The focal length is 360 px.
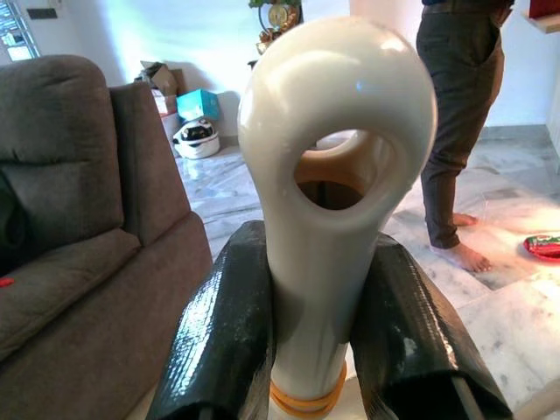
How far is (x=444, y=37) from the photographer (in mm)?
1045

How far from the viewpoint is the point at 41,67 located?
2.646ft

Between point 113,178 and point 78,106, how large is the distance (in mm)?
175

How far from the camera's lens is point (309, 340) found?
7.7 cm

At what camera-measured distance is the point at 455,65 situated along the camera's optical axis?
105.1cm

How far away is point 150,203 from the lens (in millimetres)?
909

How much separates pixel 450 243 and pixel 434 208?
0.173m

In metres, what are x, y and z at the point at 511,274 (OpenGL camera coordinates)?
(0.819, -0.239, -1.258)

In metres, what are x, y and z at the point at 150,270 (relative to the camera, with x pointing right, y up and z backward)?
(-0.334, -0.161, -0.900)

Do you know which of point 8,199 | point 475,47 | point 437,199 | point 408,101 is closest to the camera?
point 408,101

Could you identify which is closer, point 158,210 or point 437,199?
point 158,210

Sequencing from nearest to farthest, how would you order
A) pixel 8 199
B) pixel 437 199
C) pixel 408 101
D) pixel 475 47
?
pixel 408 101 → pixel 8 199 → pixel 475 47 → pixel 437 199

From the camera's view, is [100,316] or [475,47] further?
[475,47]

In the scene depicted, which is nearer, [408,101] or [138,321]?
[408,101]

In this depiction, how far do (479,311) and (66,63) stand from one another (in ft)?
4.457

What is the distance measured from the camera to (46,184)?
31.74 inches

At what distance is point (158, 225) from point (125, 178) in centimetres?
14.4

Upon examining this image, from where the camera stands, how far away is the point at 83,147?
80.7 centimetres

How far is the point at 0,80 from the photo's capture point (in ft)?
2.651

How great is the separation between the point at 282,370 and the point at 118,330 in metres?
0.879

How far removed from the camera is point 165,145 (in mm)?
944

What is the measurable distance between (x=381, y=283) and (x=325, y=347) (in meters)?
0.021

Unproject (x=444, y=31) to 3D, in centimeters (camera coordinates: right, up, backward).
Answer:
(47.9, 52.0, -103.8)
